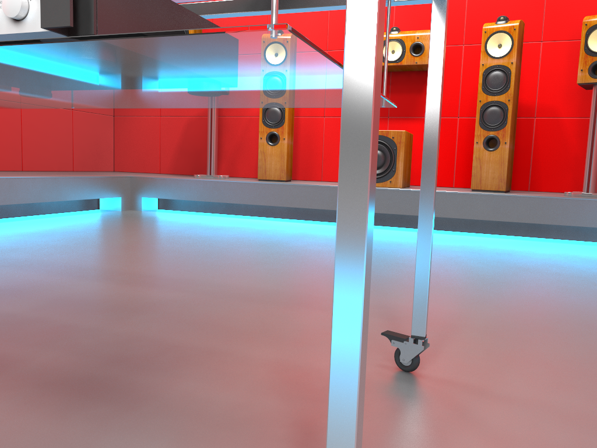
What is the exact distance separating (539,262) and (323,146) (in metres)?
2.18

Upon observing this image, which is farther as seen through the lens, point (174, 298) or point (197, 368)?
point (174, 298)

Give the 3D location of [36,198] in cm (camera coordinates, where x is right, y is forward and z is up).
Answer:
(-151, 297, 15)

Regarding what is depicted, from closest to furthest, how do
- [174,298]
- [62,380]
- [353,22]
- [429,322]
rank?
[353,22] → [62,380] → [429,322] → [174,298]

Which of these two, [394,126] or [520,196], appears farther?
[394,126]

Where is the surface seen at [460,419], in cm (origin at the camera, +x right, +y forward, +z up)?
(24, 77, -29)

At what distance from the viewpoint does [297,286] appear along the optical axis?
5.22 ft

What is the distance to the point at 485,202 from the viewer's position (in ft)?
9.60

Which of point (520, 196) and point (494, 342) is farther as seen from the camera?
point (520, 196)

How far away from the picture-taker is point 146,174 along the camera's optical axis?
4171 millimetres

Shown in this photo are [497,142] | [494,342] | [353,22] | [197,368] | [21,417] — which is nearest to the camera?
[353,22]

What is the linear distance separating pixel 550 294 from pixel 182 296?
1.12 metres

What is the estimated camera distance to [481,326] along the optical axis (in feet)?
4.07

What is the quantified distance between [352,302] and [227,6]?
0.77m

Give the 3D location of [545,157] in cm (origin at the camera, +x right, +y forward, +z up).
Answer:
(168, 351, 45)

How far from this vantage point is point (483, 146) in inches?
124

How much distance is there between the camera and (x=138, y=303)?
1331 mm

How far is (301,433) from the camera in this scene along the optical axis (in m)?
0.71

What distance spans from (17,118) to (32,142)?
21 centimetres

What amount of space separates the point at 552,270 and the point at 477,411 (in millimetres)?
1410

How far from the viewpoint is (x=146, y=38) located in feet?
1.51

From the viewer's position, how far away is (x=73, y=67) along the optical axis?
0.62 m

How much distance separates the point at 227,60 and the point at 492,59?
2941mm
